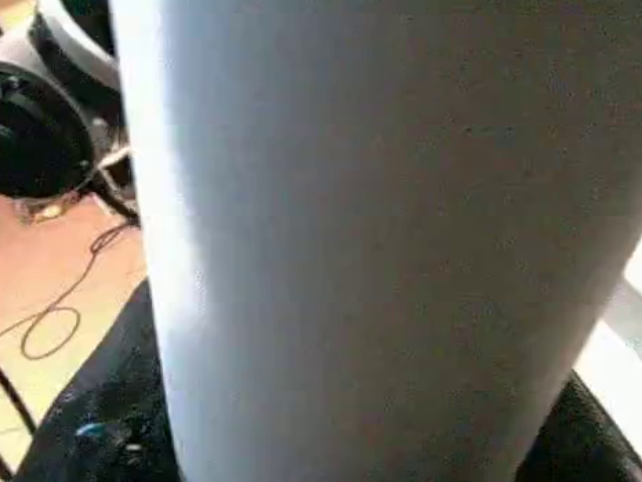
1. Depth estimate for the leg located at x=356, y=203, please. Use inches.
1.7 inches or so.
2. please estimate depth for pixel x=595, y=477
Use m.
0.075 metres.
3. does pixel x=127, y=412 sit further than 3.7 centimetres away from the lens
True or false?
true
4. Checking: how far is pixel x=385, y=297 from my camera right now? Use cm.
4.7 centimetres, roughly.
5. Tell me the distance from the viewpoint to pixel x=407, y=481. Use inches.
Pixel x=407, y=481 sits about 2.4 inches away.
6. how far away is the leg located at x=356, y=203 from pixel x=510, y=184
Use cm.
Straight line: 1.2 centimetres.
